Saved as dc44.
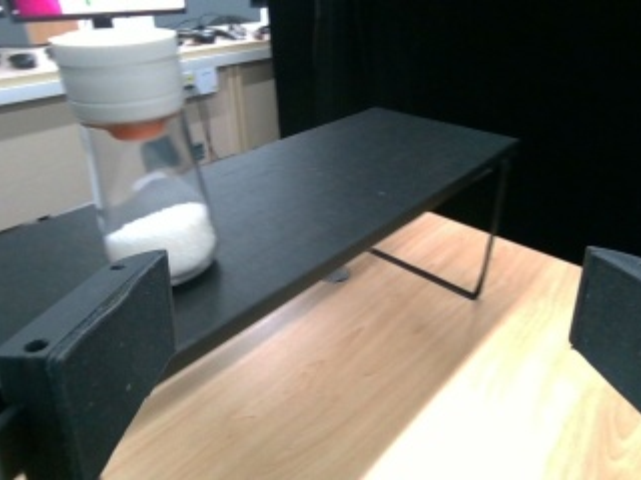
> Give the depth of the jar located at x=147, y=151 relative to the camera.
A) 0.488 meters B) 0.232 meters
B)
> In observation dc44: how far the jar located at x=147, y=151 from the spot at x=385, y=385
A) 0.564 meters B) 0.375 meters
B)
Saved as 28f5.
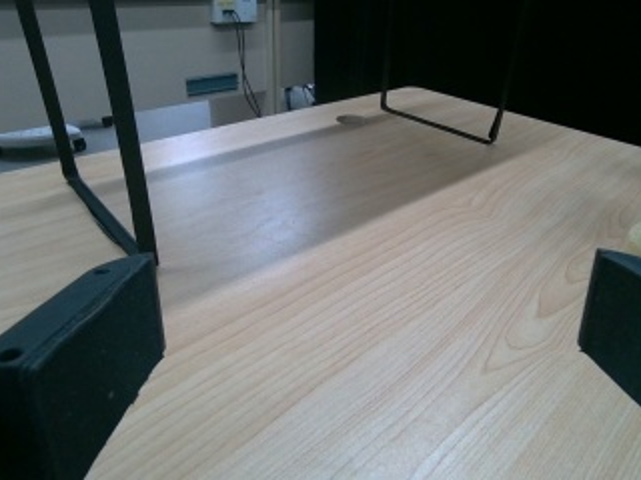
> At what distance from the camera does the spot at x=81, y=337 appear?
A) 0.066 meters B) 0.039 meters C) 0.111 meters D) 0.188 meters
A)
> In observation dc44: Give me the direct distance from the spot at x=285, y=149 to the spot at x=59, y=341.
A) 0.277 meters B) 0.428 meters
B)
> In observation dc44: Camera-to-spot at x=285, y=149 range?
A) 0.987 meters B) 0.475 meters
B)
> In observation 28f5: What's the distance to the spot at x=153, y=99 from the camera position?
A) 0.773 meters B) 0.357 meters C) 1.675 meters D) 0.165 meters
C)
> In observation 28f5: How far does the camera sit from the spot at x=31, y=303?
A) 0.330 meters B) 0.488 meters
A)
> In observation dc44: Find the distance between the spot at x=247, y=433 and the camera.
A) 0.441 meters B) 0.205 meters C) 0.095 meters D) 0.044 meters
A)
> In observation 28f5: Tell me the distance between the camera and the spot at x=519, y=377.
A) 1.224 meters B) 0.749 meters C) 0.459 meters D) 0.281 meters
D)
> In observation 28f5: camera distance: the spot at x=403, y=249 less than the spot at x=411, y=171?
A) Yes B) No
A)
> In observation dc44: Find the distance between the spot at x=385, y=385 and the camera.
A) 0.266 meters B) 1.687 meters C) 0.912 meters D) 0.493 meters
D)
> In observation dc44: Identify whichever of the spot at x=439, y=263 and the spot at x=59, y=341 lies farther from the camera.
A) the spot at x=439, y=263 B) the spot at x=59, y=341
A)
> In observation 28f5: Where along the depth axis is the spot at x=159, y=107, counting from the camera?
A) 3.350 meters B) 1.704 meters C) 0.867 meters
B)
